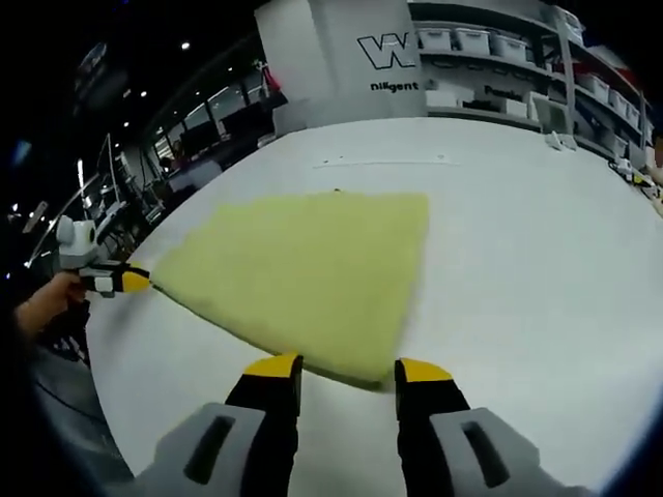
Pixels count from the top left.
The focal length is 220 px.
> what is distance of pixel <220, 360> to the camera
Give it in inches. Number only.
5.4
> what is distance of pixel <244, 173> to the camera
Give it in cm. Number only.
54.3
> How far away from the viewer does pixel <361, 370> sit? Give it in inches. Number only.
4.7
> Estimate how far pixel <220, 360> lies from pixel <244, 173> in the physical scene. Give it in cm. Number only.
55.0
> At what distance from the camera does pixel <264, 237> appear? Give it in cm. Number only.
24.5
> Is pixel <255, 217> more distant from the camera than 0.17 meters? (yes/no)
Yes.
